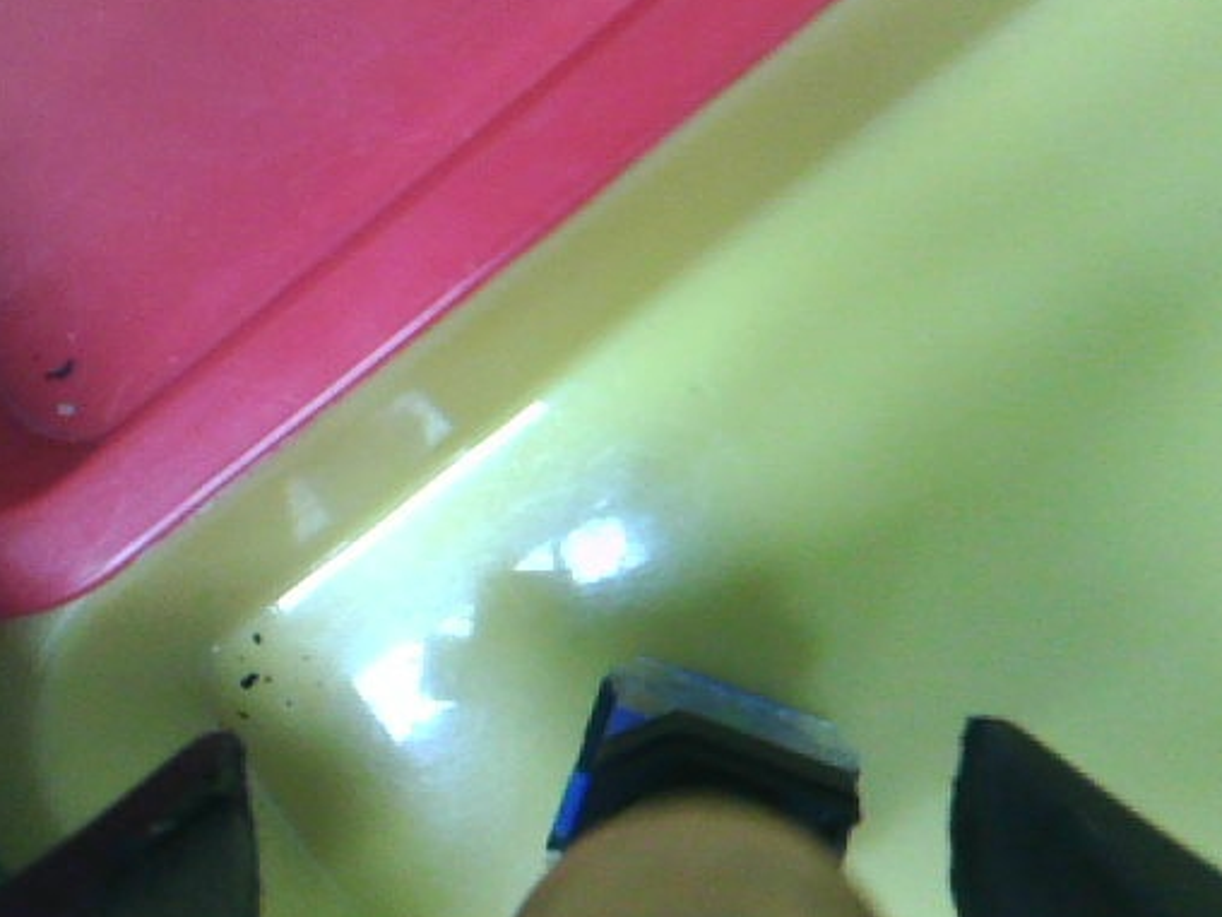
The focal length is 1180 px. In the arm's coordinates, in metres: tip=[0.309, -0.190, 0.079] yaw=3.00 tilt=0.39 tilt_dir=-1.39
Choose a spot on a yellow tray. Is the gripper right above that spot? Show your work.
Yellow tray: at (939, 395)
Where the gripper would land: (628, 819)
Offset right in the image: about 0.039 m
Offset up in the image: about 0.045 m
Image right, in the arm's axes = (cos(yaw), sin(yaw)) = (cos(3.00), sin(3.00)) = (-0.990, 0.141)
Image up, in the arm's axes = (-sin(yaw), cos(yaw)) = (-0.141, -0.990)
Move = offset right * image right + offset up * image up = 0.039 * (-0.990, 0.141) + 0.045 * (-0.141, -0.990) = (-0.045, -0.039) m
Target = tip + move = (0.309, -0.190) + (-0.045, -0.039) = (0.264, -0.229) m
Distance to move = sqrt((-0.045)^2 + (-0.039)^2) = 0.060 m
Lined up (within 0.02 m)? 0.060 >= 0.02, so no
